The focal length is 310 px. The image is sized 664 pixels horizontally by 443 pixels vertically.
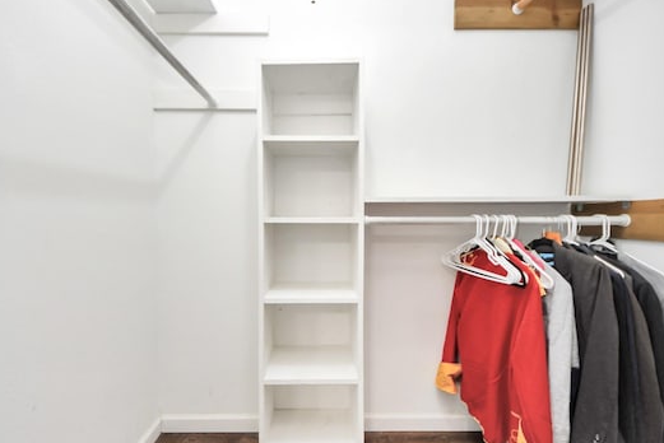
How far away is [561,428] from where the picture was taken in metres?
1.15

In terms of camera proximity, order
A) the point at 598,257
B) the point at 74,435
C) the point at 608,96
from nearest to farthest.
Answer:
the point at 74,435 < the point at 598,257 < the point at 608,96

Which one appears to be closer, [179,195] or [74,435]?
[74,435]

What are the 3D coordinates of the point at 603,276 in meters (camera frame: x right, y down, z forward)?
(0.96, 0.20, 1.17)

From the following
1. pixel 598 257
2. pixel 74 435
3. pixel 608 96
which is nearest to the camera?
pixel 74 435

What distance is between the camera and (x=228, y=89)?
5.19 ft

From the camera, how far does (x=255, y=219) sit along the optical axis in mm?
1626

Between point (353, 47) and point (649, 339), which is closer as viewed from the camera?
point (649, 339)

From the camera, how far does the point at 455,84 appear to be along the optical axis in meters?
1.69

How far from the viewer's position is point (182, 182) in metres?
1.60

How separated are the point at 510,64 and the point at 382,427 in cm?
206

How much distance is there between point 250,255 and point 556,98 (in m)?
1.81

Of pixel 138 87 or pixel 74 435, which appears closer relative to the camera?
pixel 74 435

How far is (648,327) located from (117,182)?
7.08ft

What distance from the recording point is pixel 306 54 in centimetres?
162

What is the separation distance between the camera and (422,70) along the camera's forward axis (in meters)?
1.67

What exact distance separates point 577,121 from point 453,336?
1242mm

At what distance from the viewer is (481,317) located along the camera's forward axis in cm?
142

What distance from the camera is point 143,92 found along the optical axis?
1.48 m

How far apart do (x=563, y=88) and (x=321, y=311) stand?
1.72m

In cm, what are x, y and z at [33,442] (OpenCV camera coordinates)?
(-90, 67, 86)

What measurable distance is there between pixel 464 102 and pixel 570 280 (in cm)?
99

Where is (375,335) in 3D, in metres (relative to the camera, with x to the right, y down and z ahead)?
(0.22, 0.62, 1.69)
